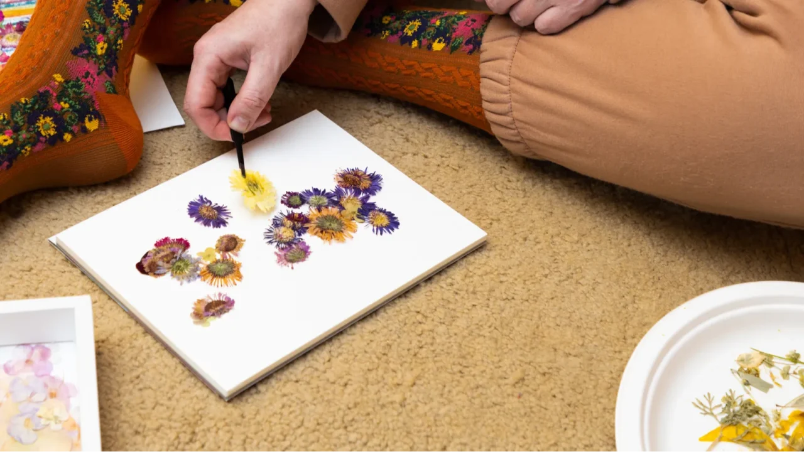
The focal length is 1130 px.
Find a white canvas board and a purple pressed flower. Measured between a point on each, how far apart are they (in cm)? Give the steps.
White canvas board: at (269, 285), depth ≈ 88.6 cm
Purple pressed flower: at (359, 180), depth ≈ 97.0 cm
Gap in the image plane ≈ 11.0 cm
Depth gap = 97.0 - 88.6 = 8.4 cm
Total distance = sqrt(gap in the image plane^2 + depth gap^2) = sqrt(11.0^2 + 8.4^2) = 13.8 cm
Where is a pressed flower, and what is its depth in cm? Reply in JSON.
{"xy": [330, 225], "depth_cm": 93.1}
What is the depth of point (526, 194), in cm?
99.5
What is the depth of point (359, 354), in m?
0.87
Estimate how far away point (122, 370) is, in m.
0.85
